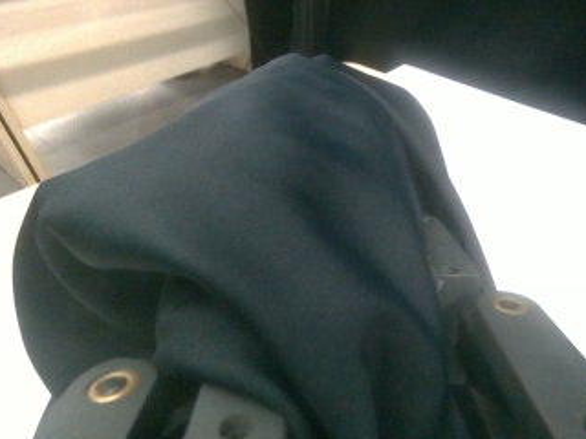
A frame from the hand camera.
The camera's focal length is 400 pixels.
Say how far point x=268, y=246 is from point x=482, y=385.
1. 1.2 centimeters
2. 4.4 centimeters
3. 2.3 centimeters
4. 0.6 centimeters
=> 2.
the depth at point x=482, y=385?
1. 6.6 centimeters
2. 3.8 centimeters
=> 1.
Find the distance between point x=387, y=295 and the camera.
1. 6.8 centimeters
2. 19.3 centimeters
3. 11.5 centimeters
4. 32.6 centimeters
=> 1.
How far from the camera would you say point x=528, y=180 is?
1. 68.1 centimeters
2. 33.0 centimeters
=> 2.
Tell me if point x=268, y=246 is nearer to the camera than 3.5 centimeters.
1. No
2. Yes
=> 1.
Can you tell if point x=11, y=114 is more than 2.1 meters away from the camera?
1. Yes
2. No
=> 2.
